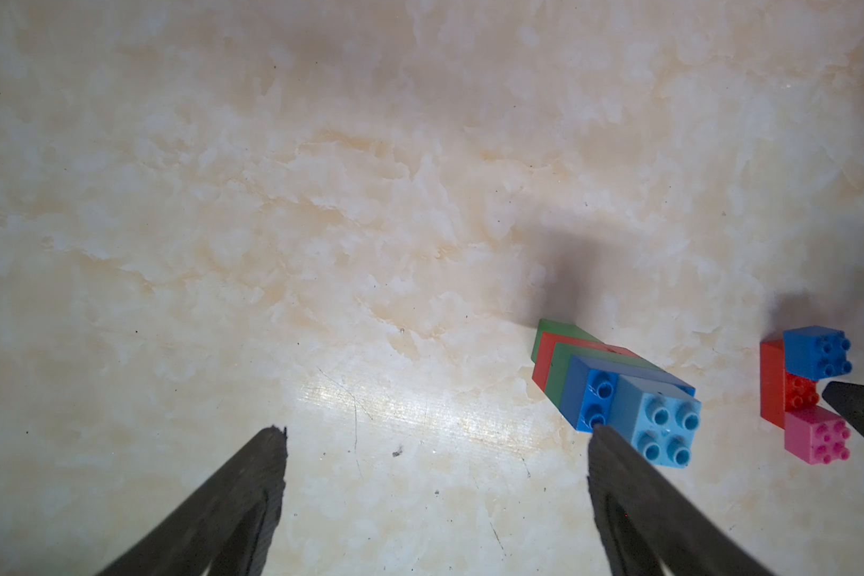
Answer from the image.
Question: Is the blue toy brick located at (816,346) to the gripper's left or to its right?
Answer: Right

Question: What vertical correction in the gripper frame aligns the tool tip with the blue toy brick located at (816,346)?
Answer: 9.2 centimetres down

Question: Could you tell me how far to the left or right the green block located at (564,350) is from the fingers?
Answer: 7.8 centimetres to the right

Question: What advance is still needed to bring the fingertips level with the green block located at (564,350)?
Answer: About 9.9 centimetres

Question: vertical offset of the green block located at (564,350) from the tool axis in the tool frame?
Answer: 5.4 centimetres down

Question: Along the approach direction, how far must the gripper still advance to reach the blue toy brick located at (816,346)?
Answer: About 14.6 centimetres

